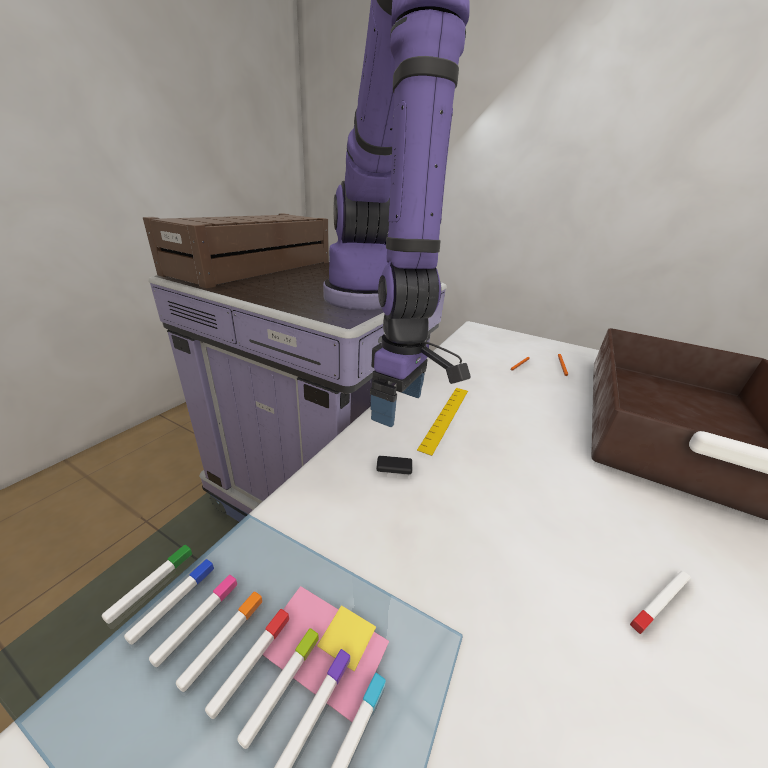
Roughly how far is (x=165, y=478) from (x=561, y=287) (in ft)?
7.325

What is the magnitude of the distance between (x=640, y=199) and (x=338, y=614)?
207.1 cm

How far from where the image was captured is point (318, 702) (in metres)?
0.337

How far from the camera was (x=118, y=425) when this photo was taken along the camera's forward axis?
178.3 cm

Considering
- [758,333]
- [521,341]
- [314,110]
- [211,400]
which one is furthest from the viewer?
[314,110]

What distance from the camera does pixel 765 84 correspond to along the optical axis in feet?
4.262

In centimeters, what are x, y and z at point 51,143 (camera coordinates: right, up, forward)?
(-124.5, 90.0, 127.9)

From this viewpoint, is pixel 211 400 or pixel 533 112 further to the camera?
pixel 533 112

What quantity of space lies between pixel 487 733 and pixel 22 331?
1.929m

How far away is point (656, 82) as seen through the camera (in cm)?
142.9

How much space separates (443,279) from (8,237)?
200.9 cm

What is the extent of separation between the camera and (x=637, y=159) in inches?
61.02

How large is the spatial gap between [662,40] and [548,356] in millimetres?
1419

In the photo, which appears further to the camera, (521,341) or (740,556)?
(521,341)

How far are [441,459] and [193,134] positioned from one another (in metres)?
2.018

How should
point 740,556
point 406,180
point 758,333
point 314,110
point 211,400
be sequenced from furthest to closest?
point 314,110 > point 758,333 > point 211,400 > point 740,556 > point 406,180

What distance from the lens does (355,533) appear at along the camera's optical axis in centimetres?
52.5

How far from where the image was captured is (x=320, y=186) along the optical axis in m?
2.363

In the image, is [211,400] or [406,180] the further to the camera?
[211,400]

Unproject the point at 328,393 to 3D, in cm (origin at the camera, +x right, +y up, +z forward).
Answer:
(-12.7, -2.2, 78.1)

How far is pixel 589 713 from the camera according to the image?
35.7 centimetres

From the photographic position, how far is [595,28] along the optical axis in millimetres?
1451

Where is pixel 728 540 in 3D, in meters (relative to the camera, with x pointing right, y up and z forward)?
(0.563, -0.256, 0.558)
